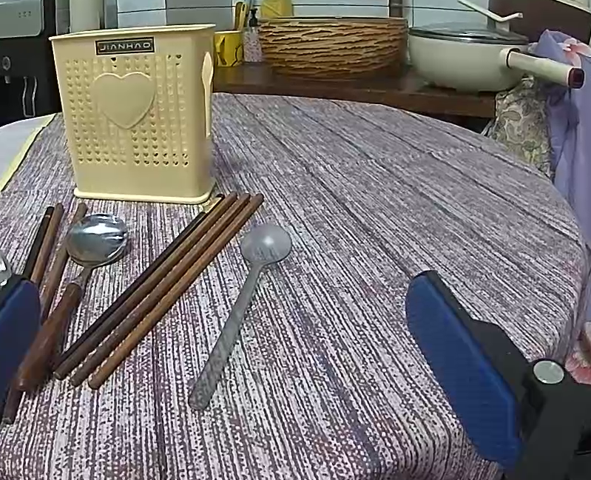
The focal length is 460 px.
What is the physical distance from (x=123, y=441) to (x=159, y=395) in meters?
0.03

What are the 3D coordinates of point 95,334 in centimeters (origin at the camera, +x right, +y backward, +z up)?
(-10.7, -23.2, -5.6)

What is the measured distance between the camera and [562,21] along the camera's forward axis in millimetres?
875

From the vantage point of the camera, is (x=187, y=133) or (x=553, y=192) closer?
(x=187, y=133)

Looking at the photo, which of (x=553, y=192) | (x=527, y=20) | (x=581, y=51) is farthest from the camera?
(x=527, y=20)

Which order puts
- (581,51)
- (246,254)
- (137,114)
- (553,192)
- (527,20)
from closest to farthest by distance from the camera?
(246,254) < (137,114) < (553,192) < (581,51) < (527,20)

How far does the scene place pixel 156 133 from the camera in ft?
1.21

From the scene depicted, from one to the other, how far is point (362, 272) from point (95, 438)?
0.20 m

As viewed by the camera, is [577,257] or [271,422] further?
[577,257]

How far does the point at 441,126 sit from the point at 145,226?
0.47m

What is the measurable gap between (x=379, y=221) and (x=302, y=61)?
2.292 ft

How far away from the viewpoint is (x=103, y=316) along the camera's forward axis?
24.7 cm

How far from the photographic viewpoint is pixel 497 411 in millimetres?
77

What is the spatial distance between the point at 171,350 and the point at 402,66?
3.620ft

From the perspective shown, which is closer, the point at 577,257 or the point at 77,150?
the point at 577,257

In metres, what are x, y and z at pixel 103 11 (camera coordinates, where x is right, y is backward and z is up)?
(-0.424, -0.860, 0.505)

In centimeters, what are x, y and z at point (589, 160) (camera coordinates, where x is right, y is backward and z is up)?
(55.8, -71.8, 11.2)

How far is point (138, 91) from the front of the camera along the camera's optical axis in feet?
1.14

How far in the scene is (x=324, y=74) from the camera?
0.97 metres

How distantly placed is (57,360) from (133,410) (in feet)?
0.18

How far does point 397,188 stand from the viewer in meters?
0.44

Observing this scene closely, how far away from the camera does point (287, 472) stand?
17.0 cm

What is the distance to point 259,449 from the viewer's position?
0.18 metres
